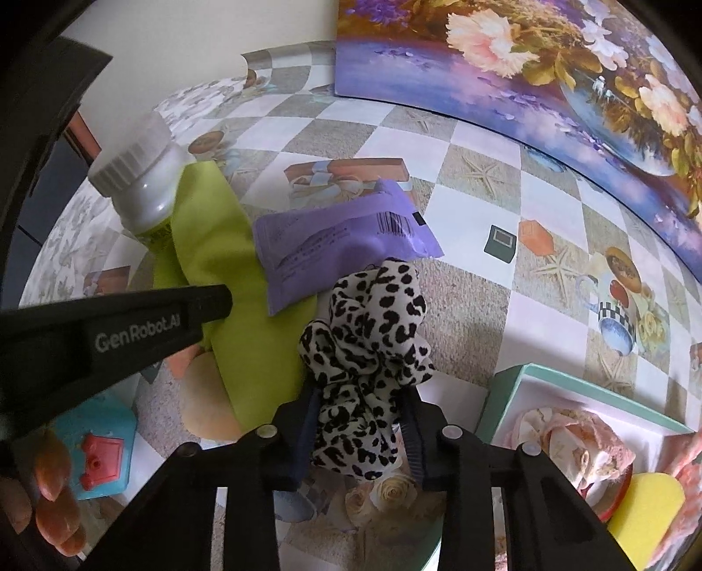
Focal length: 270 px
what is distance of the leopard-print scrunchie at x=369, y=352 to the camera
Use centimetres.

Around 10.3 cm.

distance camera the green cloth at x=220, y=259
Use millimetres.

About 122 mm from the camera.

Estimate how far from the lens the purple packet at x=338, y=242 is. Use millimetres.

I'd estimate 120 mm.

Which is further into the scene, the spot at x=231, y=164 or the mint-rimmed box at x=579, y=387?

It would be the spot at x=231, y=164.

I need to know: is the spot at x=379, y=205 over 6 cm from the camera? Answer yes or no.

yes

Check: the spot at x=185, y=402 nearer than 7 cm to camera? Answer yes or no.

no

